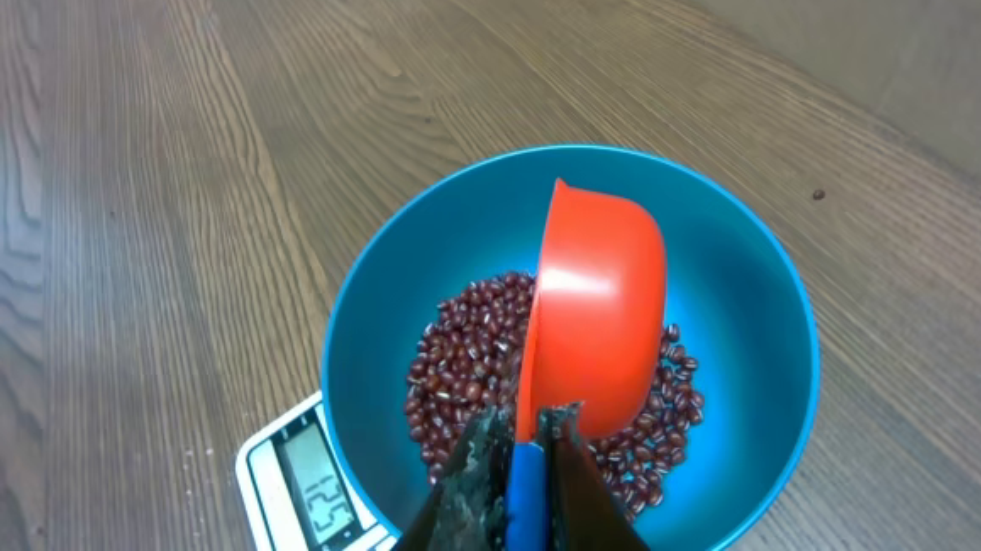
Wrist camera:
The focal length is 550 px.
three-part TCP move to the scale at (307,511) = 10.2 centimetres to the left, then 13.7 centimetres down, then 9.8 centimetres forward
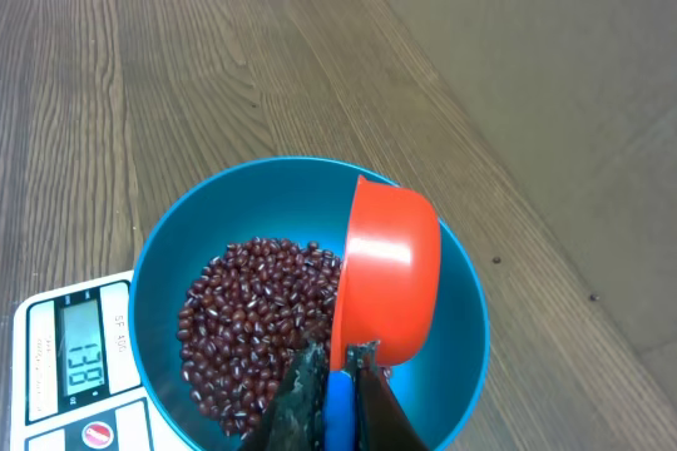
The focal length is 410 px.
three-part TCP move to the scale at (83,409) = 13.7 centimetres to the left, then 10.4 centimetres down, then 7.8 centimetres forward
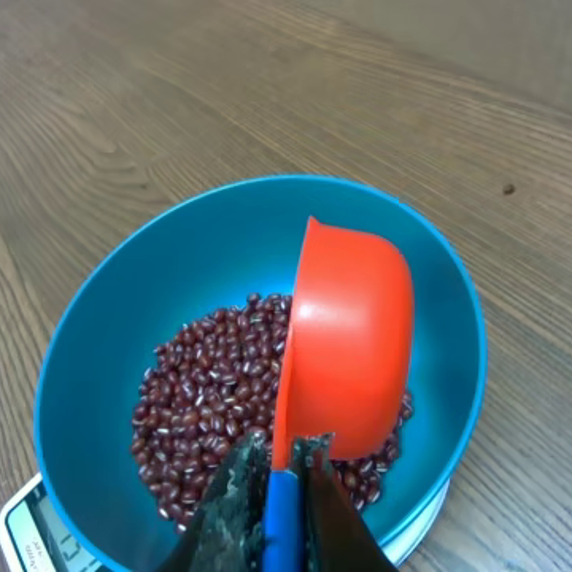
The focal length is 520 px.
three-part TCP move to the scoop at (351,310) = 1.3 centimetres to the right, then 1.8 centimetres up, then 2.9 centimetres forward
